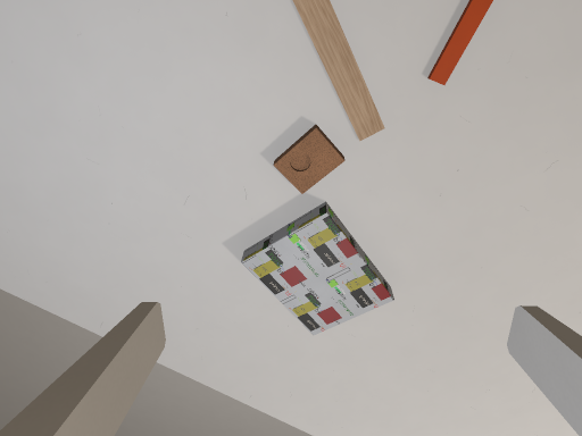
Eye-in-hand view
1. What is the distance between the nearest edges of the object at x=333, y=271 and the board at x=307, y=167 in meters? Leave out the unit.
0.04
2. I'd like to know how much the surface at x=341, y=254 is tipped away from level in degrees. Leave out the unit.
0
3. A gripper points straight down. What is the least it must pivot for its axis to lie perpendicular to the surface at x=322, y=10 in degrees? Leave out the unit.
0
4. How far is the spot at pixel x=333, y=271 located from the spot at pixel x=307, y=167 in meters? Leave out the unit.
0.17
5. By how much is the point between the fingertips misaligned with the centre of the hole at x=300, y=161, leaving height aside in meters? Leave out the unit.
0.08
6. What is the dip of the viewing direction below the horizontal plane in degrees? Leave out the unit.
59
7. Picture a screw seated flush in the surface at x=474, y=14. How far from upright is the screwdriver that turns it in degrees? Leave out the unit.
0
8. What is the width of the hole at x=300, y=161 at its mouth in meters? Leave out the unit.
0.03
